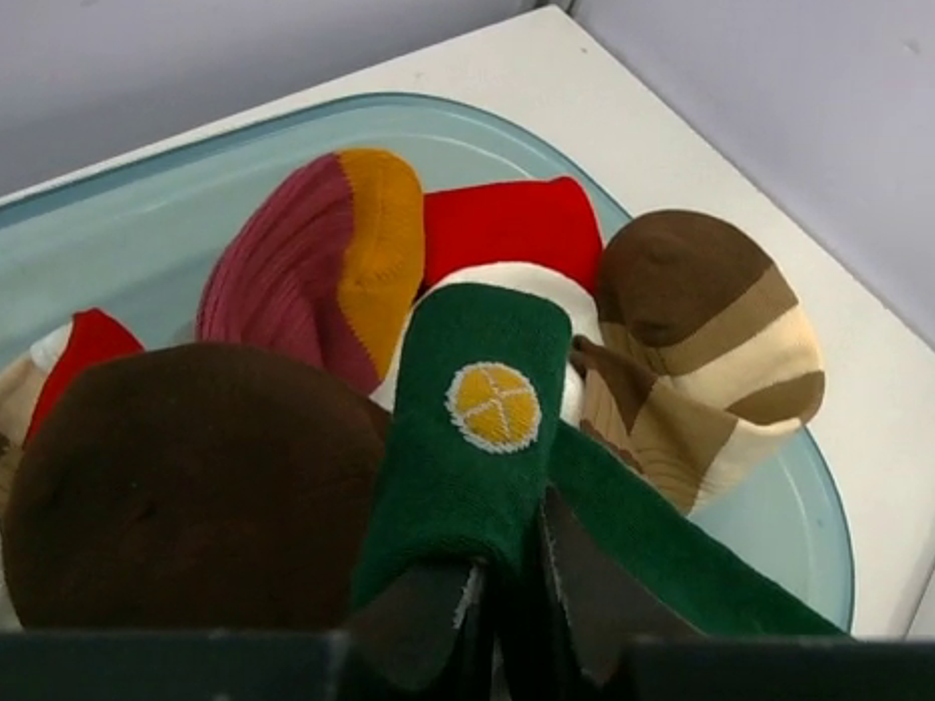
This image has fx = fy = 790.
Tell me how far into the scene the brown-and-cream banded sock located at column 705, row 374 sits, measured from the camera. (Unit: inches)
10.4 in

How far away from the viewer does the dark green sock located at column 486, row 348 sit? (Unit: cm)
12.9 cm

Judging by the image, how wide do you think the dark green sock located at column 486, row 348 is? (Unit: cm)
2.5 cm

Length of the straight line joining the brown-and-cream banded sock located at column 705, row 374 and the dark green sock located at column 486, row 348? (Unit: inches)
6.0 in

